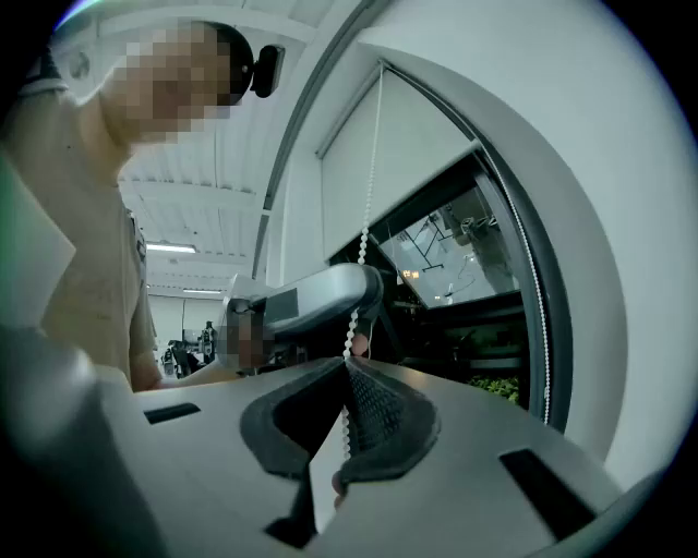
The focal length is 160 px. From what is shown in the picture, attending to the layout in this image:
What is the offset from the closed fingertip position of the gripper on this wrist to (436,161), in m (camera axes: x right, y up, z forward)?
(0.254, 0.367, 0.257)

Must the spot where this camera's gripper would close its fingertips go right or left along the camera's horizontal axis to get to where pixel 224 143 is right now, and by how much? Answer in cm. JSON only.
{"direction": "left", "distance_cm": 107.5}

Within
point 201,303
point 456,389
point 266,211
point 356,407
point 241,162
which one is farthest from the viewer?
point 201,303

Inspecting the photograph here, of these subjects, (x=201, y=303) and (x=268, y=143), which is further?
(x=201, y=303)

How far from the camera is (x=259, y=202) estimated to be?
1.586 m

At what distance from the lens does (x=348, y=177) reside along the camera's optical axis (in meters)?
0.735

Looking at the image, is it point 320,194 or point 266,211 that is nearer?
point 320,194

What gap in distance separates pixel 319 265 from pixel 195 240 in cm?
293.0

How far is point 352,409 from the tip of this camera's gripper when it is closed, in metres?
0.039

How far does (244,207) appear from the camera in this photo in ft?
5.325

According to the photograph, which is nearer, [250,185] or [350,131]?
[350,131]

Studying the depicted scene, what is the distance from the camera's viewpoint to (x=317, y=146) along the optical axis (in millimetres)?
1001

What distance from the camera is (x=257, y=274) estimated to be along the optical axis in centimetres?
333.3

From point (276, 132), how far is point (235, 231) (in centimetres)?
189.5

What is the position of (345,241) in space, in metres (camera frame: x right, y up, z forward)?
(-0.006, 0.153, 0.710)

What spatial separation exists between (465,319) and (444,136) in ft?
2.924

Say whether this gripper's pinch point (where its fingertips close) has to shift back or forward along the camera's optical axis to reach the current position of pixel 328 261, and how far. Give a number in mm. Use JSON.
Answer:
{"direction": "forward", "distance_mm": 722}

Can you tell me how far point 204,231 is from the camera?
209.7 cm

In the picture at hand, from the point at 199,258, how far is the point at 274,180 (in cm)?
251.1

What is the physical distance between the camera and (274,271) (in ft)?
5.021

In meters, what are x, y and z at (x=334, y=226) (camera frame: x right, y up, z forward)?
(-0.061, 0.252, 0.800)

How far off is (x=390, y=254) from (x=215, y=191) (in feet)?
6.522

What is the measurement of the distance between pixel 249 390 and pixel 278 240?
179.2cm

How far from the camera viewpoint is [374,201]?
0.572m

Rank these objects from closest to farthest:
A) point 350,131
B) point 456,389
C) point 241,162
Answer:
point 456,389 < point 350,131 < point 241,162

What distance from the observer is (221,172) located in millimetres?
1293

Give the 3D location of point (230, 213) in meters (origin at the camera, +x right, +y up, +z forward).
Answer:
(-1.573, 0.861, 1.884)
